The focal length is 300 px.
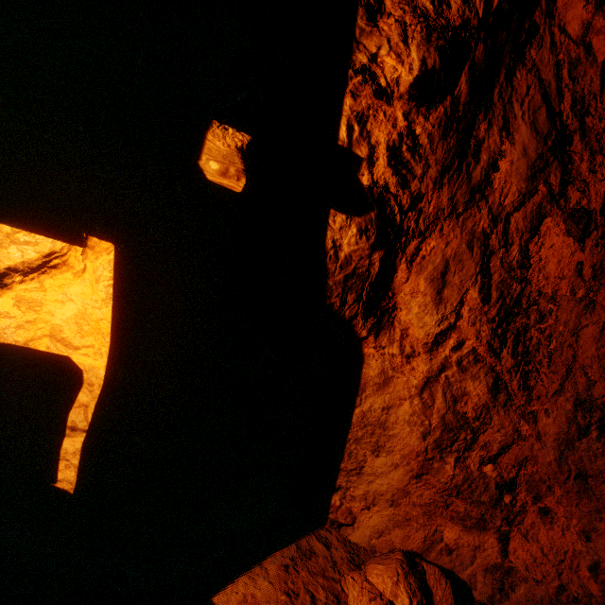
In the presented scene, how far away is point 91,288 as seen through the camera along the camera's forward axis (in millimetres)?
1290

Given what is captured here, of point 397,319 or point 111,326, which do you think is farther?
point 397,319

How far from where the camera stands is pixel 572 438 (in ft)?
6.13

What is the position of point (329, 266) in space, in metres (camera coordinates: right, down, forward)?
(0.12, -0.16, 1.35)

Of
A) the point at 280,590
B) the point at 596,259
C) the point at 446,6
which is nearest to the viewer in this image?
the point at 446,6

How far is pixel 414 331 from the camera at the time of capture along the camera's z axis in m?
1.73

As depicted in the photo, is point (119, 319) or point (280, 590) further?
point (280, 590)

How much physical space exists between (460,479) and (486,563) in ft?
1.69

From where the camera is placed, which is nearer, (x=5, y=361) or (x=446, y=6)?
(x=446, y=6)

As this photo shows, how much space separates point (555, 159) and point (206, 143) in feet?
6.09

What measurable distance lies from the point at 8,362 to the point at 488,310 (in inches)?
96.1

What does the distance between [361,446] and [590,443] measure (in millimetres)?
1417

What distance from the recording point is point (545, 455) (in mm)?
1854

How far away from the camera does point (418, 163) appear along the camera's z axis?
4.33 feet

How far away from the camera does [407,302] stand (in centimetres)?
166

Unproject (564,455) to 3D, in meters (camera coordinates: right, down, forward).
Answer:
(1.61, 0.94, 1.86)

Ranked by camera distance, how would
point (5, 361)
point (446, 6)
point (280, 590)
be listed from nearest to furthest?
point (446, 6) → point (5, 361) → point (280, 590)

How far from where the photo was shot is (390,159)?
1.27 meters

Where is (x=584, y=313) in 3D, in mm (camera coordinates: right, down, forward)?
(1715, 66, 1839)

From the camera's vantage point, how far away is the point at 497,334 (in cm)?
180

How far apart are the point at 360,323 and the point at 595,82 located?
1.79 m

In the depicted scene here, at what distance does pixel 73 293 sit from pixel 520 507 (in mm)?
2683

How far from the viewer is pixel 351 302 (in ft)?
4.91
